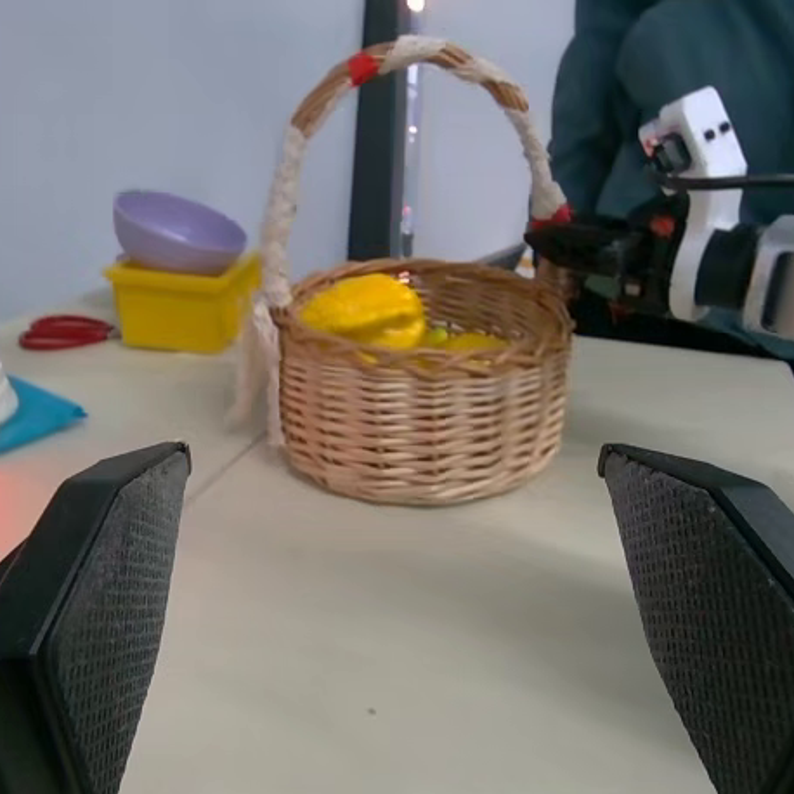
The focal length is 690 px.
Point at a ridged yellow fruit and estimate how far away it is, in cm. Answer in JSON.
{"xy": [375, 311], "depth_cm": 42.8}
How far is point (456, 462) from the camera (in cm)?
38.1
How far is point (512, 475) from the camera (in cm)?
40.6
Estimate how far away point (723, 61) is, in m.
0.620
